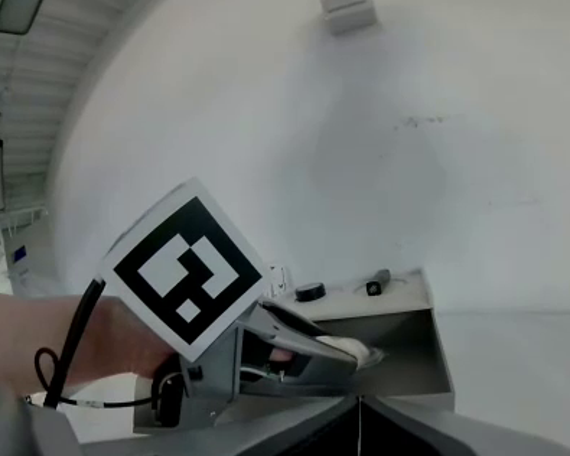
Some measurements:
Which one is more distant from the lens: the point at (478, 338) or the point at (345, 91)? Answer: point at (345, 91)
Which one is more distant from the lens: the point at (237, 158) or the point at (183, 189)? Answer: point at (237, 158)
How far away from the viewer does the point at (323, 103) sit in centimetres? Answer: 37.7
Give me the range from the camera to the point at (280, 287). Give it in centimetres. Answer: 42.0
